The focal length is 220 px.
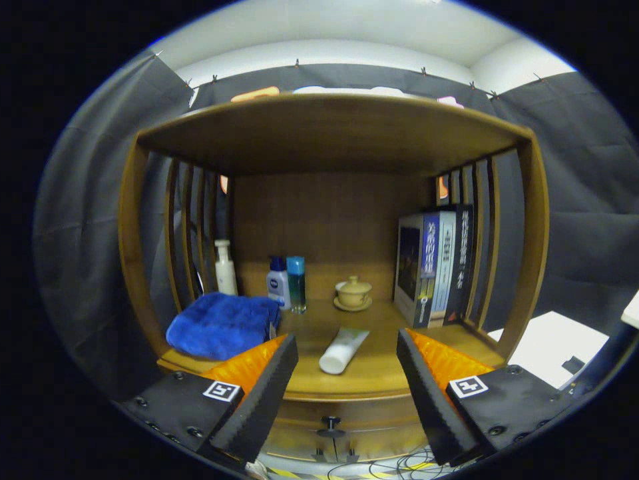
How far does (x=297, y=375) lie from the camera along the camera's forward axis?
25.3 centimetres

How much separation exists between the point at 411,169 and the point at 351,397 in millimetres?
518

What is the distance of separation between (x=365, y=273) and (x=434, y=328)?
0.25 metres

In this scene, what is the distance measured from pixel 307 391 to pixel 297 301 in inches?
10.87

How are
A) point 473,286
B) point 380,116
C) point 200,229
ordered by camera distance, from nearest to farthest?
1. point 380,116
2. point 473,286
3. point 200,229

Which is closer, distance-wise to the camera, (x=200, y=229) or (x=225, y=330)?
(x=225, y=330)

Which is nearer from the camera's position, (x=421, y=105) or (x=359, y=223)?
(x=421, y=105)

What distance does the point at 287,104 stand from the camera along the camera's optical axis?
0.628 feet

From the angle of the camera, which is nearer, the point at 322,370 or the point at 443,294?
the point at 322,370

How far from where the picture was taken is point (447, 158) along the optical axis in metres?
0.34

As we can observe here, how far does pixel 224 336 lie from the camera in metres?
0.27

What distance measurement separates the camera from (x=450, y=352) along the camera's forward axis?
0.296 ft

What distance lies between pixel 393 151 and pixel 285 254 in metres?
0.39

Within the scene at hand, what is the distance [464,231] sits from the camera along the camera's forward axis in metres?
0.34

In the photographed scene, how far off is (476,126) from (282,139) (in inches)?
10.84

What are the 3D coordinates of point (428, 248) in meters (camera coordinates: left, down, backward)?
(-0.190, 0.016, -0.347)

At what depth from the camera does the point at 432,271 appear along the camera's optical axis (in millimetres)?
350

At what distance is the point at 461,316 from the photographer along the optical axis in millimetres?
349

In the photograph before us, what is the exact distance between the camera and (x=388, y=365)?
265 millimetres

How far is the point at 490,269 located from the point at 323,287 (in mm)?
410

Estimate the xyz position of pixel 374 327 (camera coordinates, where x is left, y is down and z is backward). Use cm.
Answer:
(-10.7, 20.1, -39.7)

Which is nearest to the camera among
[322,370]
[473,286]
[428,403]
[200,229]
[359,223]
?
[428,403]

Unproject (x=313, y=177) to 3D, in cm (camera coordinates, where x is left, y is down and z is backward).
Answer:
(1.8, -18.4, -53.8)
